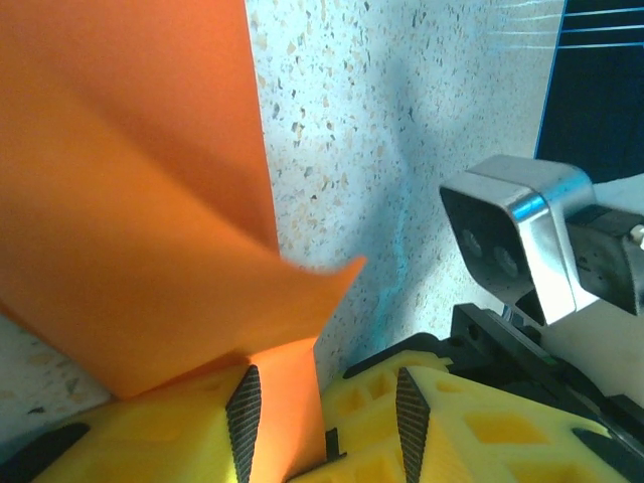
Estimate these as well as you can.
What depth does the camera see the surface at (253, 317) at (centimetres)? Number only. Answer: 8.8
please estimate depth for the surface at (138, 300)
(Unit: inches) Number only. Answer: 2.6
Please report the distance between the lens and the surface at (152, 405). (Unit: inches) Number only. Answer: 2.7
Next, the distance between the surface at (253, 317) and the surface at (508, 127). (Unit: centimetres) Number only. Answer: 30.1
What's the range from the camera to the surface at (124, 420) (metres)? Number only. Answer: 0.064
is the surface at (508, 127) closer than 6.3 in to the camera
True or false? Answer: false
